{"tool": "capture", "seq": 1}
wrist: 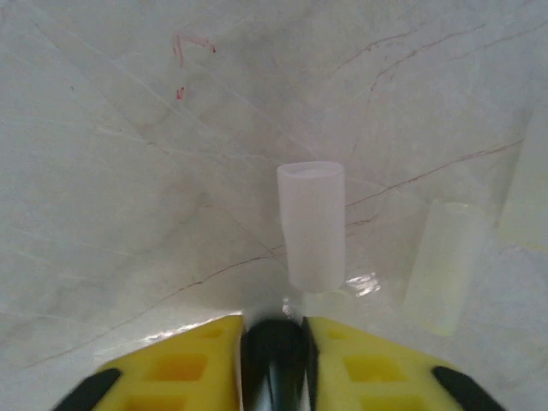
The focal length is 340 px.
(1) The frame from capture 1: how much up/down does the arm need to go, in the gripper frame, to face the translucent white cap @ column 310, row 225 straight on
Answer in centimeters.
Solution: Up by 2.7 centimeters.
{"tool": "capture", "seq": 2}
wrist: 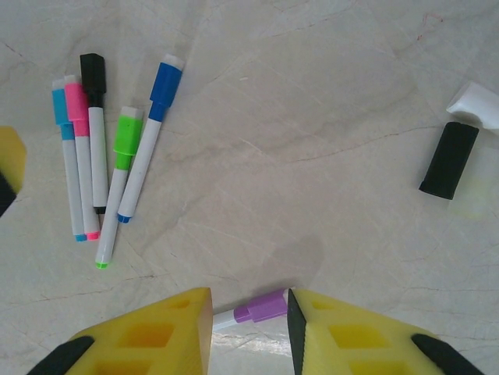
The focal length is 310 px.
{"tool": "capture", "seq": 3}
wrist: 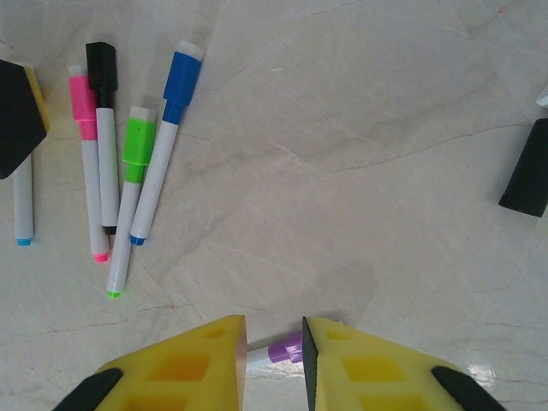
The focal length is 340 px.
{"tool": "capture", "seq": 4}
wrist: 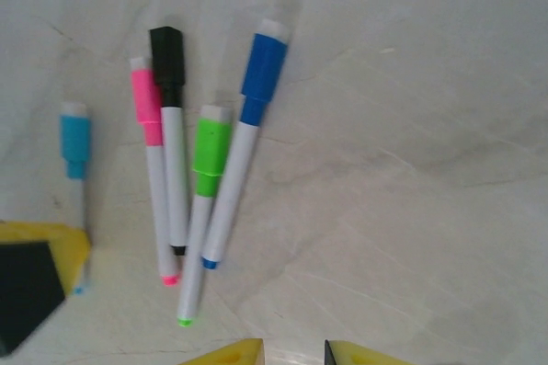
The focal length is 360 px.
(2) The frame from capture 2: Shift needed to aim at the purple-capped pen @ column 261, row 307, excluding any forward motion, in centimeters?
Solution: Right by 0.8 centimeters, then down by 7.5 centimeters.
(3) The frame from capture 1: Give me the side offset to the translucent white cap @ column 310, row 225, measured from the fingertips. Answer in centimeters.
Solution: Right by 1.0 centimeters.
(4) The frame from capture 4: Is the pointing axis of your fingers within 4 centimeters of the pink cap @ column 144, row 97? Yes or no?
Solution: No.
